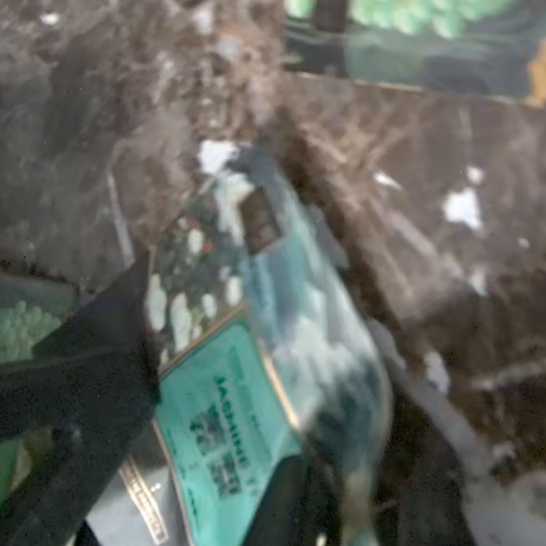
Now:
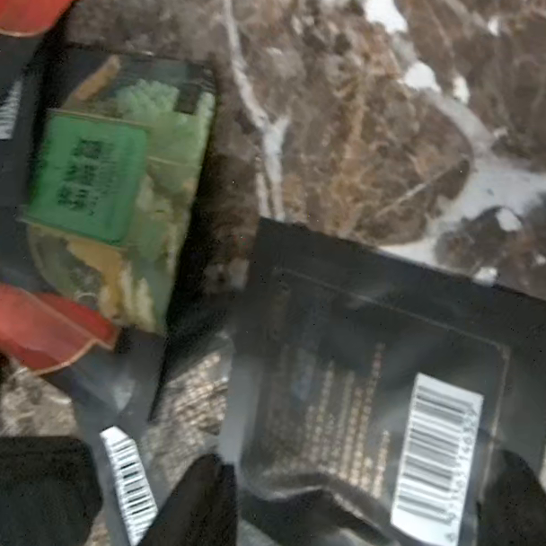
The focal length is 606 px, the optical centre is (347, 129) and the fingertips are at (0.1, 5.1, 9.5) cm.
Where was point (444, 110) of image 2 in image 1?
[416, 398]
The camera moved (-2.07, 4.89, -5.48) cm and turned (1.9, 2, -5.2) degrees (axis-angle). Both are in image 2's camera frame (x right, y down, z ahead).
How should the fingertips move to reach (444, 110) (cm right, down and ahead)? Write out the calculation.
Match in image 1: (416, 398)
Lens distortion: small
With the camera's turn undone = (416, 398) rotated by (-1.9, -2, 5.2) degrees = (370, 426)
Shift in y = 426 - 110 = 316 px
Pixels from centre = 426 - 129 = 297 px
Depth = (focal length × move down - pixels from centre × move ahead) / shift = (606 × 4.89 - 297 × (-5.48)) / 316 = (2963.34 - (-1627.56)) / 316 = 4590.9 / 316 = 14.5 cm
Right of the camera = (x - centre x) × depth / focal length = (444 - 347) × 14.5 / 606 = 2.3 cm
Down from the camera = (y - centre y) × depth / focal length = (110 - 129) × 14.5 / 606 = -0.5 cm
From the fingertips = (right, down, depth) - fingertips = (2.3, -0.5, 14.5) - (0.1, 5.1, 9.5) = (2.2, -5.6, 5.0) cm
Between the fingers? no
